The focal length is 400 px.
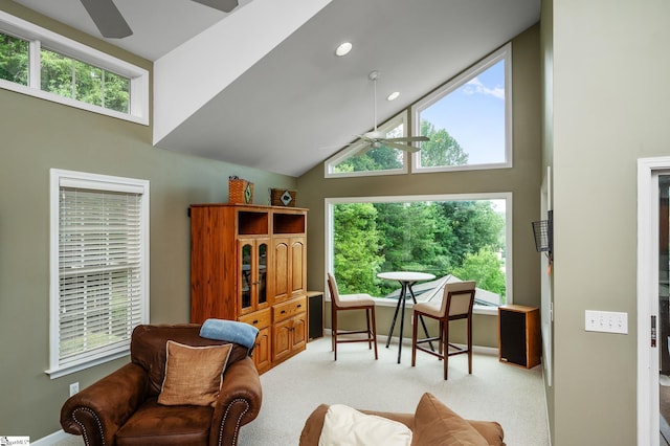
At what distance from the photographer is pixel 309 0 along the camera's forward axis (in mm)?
2992

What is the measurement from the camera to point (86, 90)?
3174 millimetres

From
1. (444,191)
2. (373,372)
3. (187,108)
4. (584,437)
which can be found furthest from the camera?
(444,191)

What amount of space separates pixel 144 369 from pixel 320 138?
337 cm

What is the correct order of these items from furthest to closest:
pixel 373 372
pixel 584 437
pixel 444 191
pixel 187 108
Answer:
1. pixel 444 191
2. pixel 373 372
3. pixel 187 108
4. pixel 584 437

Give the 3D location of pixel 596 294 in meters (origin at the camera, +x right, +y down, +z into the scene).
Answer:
(1.34, 0.37, 2.06)

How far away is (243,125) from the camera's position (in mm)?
4031

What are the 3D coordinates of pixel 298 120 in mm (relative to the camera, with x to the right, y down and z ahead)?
(-402, -1137, 4469)

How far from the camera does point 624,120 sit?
6.61 ft

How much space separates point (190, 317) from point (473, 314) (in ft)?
11.1

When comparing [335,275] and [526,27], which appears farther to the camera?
[335,275]

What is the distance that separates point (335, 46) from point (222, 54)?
0.96 m

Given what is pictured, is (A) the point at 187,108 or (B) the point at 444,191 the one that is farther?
(B) the point at 444,191

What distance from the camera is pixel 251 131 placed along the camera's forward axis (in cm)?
422

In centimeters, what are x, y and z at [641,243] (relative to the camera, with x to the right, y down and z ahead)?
(151, 10, 198)

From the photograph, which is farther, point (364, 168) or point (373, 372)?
point (364, 168)

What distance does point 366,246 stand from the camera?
5.86 metres

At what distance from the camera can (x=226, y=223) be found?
12.8 feet

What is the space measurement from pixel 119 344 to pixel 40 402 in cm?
67

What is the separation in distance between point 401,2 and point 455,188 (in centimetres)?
257

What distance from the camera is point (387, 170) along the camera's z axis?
559cm

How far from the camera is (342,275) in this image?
5.96 meters

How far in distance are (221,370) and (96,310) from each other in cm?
127
